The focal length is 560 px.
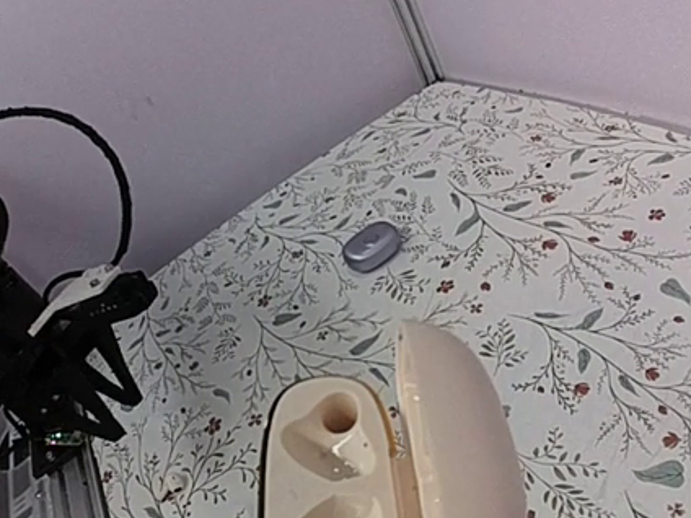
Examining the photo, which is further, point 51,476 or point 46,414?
point 51,476

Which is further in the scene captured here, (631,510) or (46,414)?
(46,414)

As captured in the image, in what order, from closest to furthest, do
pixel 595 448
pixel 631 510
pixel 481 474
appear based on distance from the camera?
pixel 481 474, pixel 631 510, pixel 595 448

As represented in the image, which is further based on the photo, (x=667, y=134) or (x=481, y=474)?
(x=667, y=134)

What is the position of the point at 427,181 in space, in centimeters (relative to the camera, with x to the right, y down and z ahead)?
(9.9, -9.3, 66.1)

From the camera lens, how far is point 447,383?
0.081m

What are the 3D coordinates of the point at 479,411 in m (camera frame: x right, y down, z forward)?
(0.020, 0.022, 0.077)

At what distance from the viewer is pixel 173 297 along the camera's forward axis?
69.9 cm

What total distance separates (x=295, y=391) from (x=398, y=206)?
557 millimetres

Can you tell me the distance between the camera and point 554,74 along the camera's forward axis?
69.2 cm

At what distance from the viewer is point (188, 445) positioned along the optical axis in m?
0.479

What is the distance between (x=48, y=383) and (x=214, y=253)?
402mm

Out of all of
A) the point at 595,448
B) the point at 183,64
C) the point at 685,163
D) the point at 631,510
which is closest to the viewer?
the point at 631,510

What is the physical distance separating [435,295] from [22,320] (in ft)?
1.145

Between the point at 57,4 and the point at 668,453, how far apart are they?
827 millimetres

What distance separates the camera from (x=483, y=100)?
770 millimetres

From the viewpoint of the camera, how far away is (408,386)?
3.27 inches

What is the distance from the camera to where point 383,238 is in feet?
1.850

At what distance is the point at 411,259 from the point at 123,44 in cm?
50.1

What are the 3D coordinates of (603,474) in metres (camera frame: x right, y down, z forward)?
(0.165, 0.135, 0.308)

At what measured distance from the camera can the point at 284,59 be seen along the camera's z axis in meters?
0.822

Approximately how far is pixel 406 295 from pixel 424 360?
435 millimetres

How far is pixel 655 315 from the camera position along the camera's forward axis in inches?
15.01
